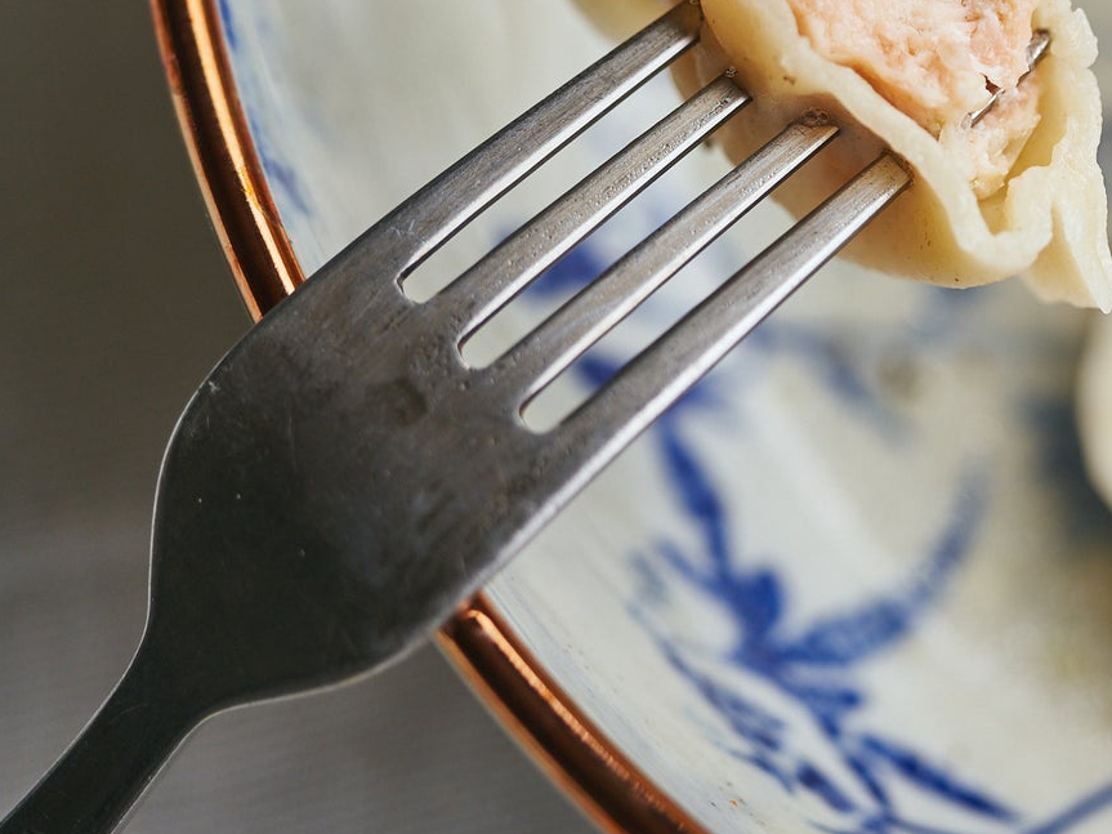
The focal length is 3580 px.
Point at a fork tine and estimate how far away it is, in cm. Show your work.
Position in the image: (710, 333)
Edges: (544, 498), (901, 161)
Size in the image = √((901 − 544)² + (498 − 161)²) = 491 px
Physical size ≈ 3.1 cm
Distance = focal length × physical size / size in the image = 3580 × 3.1 / 491 = 22.6 cm
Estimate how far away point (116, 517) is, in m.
0.287
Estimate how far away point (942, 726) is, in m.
0.284
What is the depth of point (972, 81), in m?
0.242
